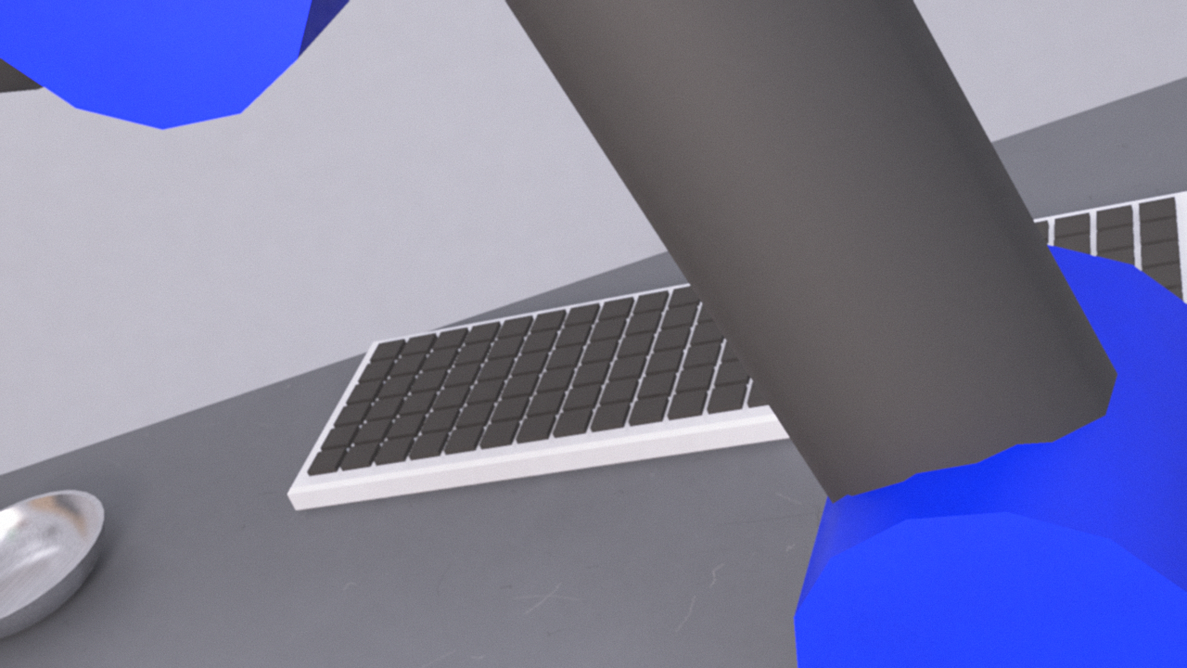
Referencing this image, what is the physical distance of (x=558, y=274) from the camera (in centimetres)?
269.7

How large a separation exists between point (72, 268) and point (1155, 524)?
3.294m

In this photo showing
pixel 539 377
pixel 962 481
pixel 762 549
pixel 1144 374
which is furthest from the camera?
pixel 539 377

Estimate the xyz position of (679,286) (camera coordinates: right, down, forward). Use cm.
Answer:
(4.4, -2.4, 90.0)

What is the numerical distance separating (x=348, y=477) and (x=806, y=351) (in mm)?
547

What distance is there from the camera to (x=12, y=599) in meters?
0.891

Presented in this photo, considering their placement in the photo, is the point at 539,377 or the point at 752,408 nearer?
the point at 752,408

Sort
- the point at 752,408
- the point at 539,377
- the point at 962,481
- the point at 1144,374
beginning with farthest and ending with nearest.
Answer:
1. the point at 539,377
2. the point at 752,408
3. the point at 1144,374
4. the point at 962,481

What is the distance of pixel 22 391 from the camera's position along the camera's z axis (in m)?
3.029

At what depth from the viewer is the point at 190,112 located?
348 millimetres

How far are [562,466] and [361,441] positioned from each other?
116 mm

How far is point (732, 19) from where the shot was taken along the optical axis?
0.996ft

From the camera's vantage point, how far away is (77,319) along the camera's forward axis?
126.33 inches

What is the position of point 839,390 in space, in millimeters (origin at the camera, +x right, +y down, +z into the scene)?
(47, 11, 339)

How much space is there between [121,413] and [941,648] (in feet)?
8.544

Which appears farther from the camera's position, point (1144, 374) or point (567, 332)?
point (567, 332)

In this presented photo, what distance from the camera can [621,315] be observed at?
2.920 ft

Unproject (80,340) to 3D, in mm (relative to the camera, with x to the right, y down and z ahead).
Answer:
(-905, 12, 3123)

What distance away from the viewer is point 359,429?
890 mm

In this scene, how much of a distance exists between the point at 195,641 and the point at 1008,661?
0.537m

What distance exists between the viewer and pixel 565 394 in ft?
2.783

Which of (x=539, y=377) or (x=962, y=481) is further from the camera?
(x=539, y=377)

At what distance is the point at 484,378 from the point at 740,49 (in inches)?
23.15
